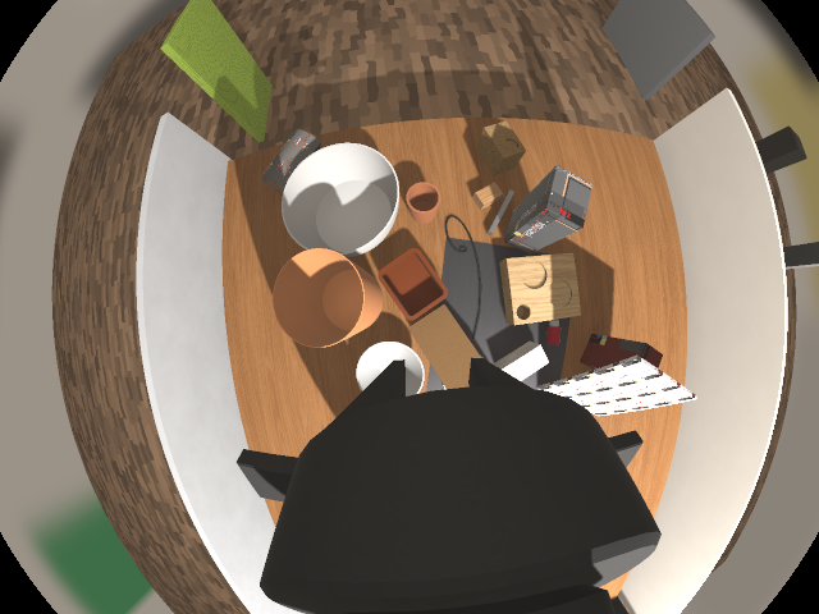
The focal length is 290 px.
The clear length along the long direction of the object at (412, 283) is 0.08 meters.
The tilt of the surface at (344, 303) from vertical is 90 deg.
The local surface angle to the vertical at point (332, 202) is 90 deg.
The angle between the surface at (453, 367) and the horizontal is 22 deg.
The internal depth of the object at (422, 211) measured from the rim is 0.07 meters.
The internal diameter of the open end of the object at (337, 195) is 0.18 meters.
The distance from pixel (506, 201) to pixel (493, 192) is 0.03 meters.
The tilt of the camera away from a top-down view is 2 deg.
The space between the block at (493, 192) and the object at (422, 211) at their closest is 0.07 meters.
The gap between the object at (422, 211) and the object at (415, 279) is 0.05 meters.
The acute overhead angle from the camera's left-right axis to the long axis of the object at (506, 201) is 61 deg.
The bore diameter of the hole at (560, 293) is 0.05 meters.
